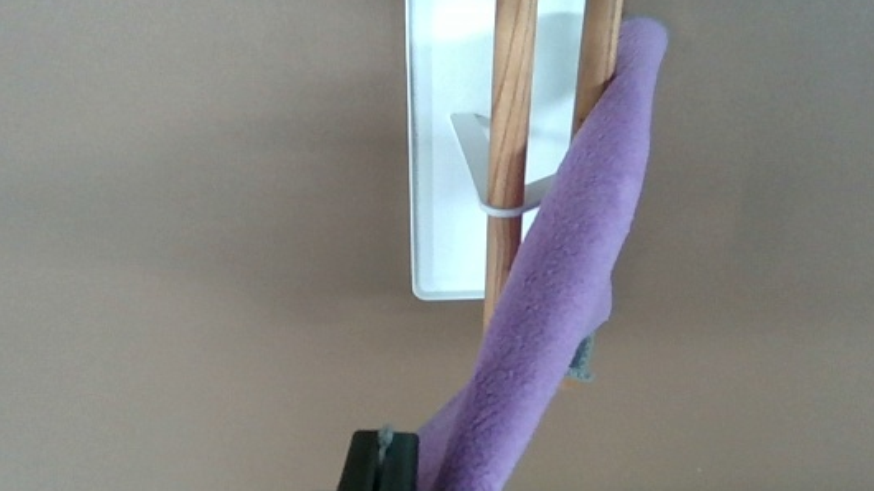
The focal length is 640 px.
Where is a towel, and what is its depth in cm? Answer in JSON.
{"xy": [556, 300], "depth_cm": 18.0}
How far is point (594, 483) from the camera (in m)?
0.52
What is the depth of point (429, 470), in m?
0.16
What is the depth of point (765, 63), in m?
0.37
